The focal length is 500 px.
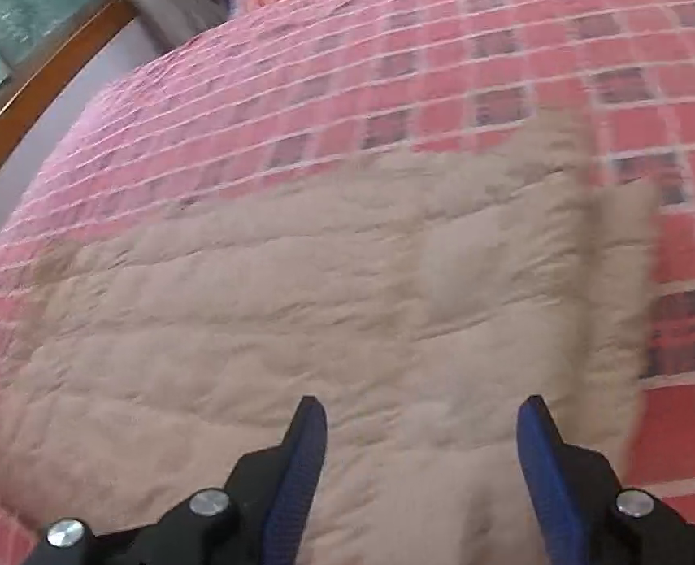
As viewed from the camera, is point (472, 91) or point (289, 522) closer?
point (289, 522)

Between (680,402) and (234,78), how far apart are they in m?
0.611

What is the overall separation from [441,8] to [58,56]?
1.750 meters

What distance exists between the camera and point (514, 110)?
0.324 metres

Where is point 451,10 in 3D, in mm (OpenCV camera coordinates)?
(101, -290, 468)

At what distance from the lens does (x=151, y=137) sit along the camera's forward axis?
0.621m

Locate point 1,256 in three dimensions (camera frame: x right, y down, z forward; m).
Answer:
(-0.611, -0.047, 0.719)

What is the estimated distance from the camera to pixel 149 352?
0.316 metres

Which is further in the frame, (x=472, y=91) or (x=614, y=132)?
(x=472, y=91)

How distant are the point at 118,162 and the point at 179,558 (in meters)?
0.672

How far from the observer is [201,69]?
2.341 ft

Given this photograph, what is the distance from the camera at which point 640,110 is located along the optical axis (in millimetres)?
272

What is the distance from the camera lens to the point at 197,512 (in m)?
0.076

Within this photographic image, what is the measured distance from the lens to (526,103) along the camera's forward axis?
0.322m

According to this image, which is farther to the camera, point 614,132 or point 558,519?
point 614,132

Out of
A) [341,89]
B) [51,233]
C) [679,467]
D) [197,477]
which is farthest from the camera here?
[51,233]

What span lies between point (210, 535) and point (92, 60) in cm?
212.4

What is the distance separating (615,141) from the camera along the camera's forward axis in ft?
0.878

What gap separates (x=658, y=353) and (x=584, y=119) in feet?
0.568

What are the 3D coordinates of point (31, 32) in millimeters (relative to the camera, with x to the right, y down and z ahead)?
(-1306, -974, 1514)

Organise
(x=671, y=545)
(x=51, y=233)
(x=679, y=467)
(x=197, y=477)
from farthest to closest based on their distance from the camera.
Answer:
1. (x=51, y=233)
2. (x=197, y=477)
3. (x=679, y=467)
4. (x=671, y=545)

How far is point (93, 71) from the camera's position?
1.697 metres

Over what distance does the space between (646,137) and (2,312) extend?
750 mm
